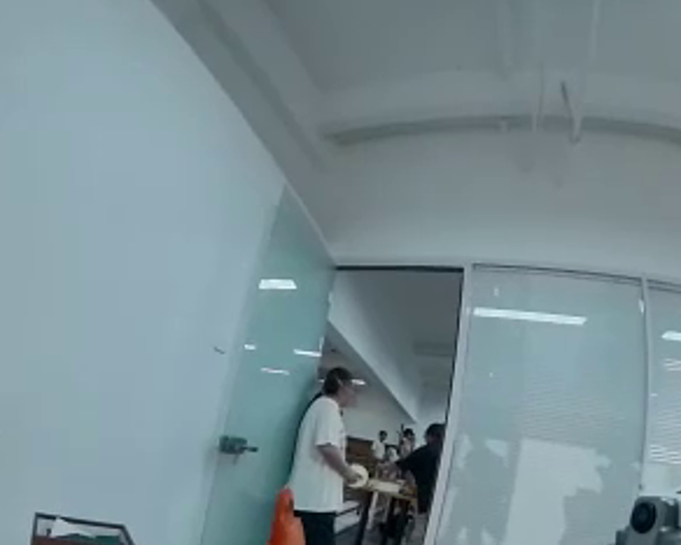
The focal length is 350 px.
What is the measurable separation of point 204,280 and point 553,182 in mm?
2400

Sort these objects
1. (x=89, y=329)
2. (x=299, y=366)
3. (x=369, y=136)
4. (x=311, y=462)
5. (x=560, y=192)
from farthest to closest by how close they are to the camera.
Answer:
(x=369, y=136) → (x=560, y=192) → (x=299, y=366) → (x=311, y=462) → (x=89, y=329)

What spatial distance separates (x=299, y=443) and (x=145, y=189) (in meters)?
1.560

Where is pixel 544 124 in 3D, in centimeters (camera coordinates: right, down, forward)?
(145.6, -112.4, 248.8)

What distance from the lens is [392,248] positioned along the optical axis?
255.4 cm

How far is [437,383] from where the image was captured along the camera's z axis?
3501 millimetres

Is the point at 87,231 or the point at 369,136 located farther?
the point at 369,136

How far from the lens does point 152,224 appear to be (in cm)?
116.9

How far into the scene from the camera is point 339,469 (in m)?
1.850

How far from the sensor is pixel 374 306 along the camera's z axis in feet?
11.631

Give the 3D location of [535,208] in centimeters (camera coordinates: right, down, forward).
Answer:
(131.5, -48.5, 239.4)

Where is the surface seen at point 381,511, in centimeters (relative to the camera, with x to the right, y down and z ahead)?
(56.6, 270.9, 345.2)

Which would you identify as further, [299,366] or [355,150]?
[355,150]

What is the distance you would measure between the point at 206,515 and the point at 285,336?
105.7 centimetres

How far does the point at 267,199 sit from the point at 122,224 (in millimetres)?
926

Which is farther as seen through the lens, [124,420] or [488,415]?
[488,415]

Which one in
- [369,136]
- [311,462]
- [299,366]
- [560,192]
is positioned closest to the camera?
[311,462]

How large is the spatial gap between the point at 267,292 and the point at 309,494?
1.171 metres

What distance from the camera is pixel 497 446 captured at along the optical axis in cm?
175.1

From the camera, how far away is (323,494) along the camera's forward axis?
1.723 m

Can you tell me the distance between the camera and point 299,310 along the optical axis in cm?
212.8

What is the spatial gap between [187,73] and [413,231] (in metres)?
1.722

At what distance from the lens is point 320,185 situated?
3029 millimetres
